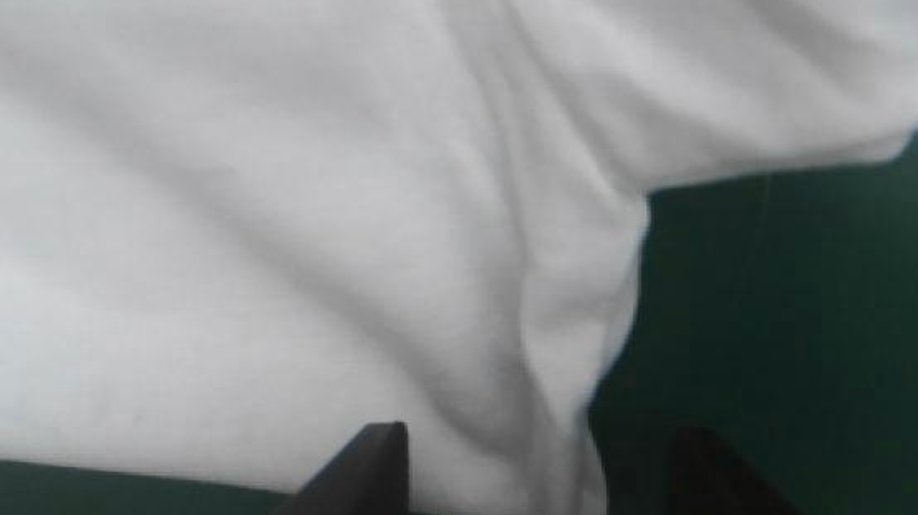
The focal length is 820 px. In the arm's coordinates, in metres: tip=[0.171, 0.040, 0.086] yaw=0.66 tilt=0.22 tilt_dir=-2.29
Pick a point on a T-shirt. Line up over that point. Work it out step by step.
T-shirt: pixel (333, 163)
Spot straight below the gripper: (545, 460)
Gap right in the picture ≈ -0.033 m
Gap up in the picture ≈ 0.046 m
Picture right, in the arm's axes = (cos(yaw), sin(yaw)) = (cos(0.66), sin(0.66)) = (0.790, 0.613)
Picture up, in the arm's axes = (-sin(yaw), cos(yaw)) = (-0.613, 0.790)
Move = gap right · picture right + gap up · picture up = -0.033 · (0.790, 0.613) + 0.046 · (-0.613, 0.790) = (-0.054, 0.016) m
Goal = tip + move = (0.171, 0.040) + (-0.054, 0.016) = (0.117, 0.056) m
Length of the move = √((-0.054)² + 0.016²) = 0.056 m
Already lined up (within 0.02 m)? 0.056 ≥ 0.02, so no
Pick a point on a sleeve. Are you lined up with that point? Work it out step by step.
Sleeve: pixel (713, 43)
Spot straight below the gripper: (545, 460)
Gap right in the picture ≈ 0.018 m
Gap up in the picture ≈ 0.064 m
Picture right, in the arm's axes = (cos(yaw), sin(yaw)) = (cos(0.66), sin(0.66)) = (0.790, 0.613)
Picture up, in the arm's axes = (-sin(yaw), cos(yaw)) = (-0.613, 0.790)
Move = gap right · picture right + gap up · picture up = 0.018 · (0.790, 0.613) + 0.064 · (-0.613, 0.790) = (-0.025, 0.062) m
Goal = tip + move = (0.171, 0.040) + (-0.025, 0.062) = (0.146, 0.102) m
Length of the move = √((-0.025)² + 0.062²) = 0.067 m
Lined up (within 0.02 m)? 0.067 ≥ 0.02, so no
